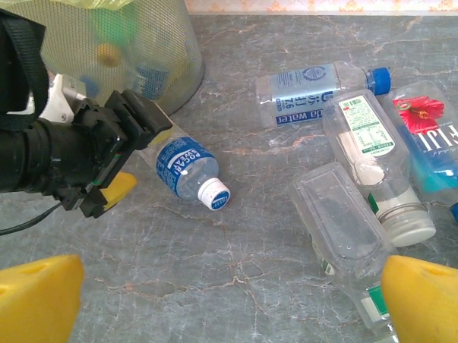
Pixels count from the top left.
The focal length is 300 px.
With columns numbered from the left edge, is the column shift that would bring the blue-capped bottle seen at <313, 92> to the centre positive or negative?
negative
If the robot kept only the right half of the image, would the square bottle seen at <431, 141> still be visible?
yes
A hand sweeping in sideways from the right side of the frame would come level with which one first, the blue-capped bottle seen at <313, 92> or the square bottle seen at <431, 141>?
the square bottle
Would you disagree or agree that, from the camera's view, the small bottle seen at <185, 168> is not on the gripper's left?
disagree
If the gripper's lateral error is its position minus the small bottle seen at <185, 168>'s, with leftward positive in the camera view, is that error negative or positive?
negative
